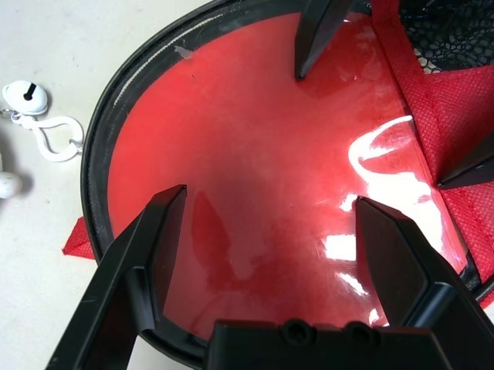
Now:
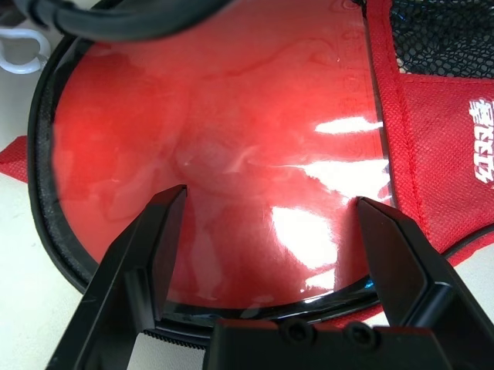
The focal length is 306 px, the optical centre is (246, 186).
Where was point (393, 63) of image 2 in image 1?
[415, 65]
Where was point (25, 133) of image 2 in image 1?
[80, 215]
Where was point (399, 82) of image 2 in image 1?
[426, 85]
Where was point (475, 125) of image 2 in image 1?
out of view
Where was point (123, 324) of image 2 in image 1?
on the gripper
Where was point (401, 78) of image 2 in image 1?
[428, 80]
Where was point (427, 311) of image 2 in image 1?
on the gripper
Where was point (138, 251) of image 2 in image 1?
on the gripper
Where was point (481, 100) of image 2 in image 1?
out of view
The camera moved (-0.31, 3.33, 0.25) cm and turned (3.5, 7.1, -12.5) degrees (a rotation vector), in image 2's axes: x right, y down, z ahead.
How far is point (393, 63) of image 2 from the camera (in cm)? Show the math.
In image 1: (415, 65)
Lens distortion: small
Corrected for the turn = (415, 65) rotated by (-3.5, -7.1, 12.5) degrees = (384, 125)
Parallax in y = 125 − 63 = 62 px
Pixels from centre = 125 − 186 = -61 px
Depth = (focal length × move down − pixels from centre × move ahead) ÷ parallax = (306 × 3.33 − (-61) × 0.25) ÷ 62 = (1018.98 − (-15.25)) ÷ 62 = 1034.23 ÷ 62 = 16.7 cm
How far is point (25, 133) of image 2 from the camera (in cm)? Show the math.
In image 1: (80, 215)
Lens distortion: small
Corrected for the turn = (80, 215) rotated by (-3.5, -7.1, 12.5) degrees = (22, 193)
Parallax in y = 193 − 133 = 60 px
Pixels from centre = 193 − 186 = 7 px
Depth = (focal length × move down − pixels from centre × move ahead) ÷ parallax = (306 × 3.33 − 7 × 0.25) ÷ 60 = (1018.98 − 1.75) ÷ 60 = 1017.23 ÷ 60 = 17.0 cm
